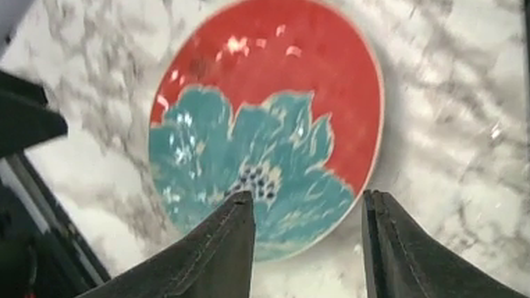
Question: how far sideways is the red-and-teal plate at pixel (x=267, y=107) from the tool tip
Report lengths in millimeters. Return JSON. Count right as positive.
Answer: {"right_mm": -45}

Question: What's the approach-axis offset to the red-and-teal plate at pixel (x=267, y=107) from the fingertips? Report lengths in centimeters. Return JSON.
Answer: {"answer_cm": 21.6}

